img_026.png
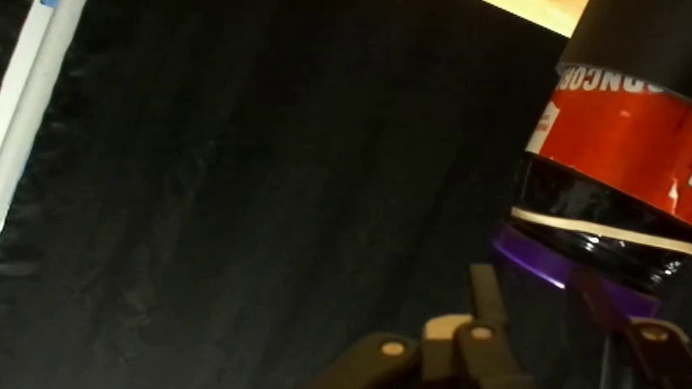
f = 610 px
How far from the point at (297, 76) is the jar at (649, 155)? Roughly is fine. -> Straight line: 22 inches.
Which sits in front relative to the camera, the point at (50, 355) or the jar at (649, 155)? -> The jar at (649, 155).
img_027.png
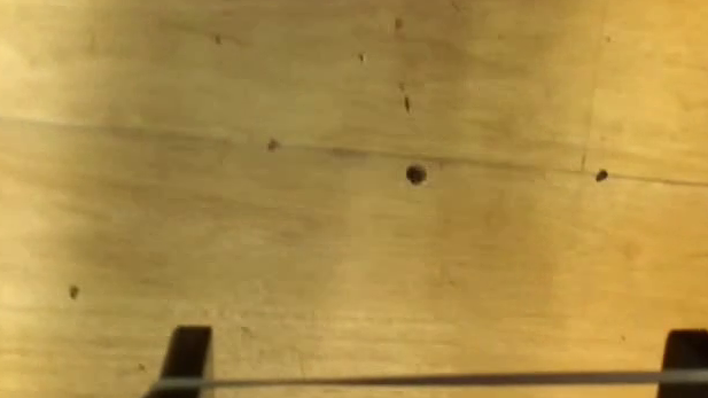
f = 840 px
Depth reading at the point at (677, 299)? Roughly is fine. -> 17 inches from the camera.
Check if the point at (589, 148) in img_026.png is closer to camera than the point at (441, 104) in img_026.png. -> Yes
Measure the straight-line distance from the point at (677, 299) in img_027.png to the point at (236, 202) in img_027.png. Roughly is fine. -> About 9 inches apart.
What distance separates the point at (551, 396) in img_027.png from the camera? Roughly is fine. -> Roughly 17 inches.
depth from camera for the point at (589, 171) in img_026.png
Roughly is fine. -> That's 7 inches.
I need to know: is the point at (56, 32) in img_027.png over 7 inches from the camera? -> Yes
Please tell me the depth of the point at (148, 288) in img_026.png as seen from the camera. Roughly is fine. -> I'd estimate 32 inches.
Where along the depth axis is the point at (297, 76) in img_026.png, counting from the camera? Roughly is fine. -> Maybe 28 inches.
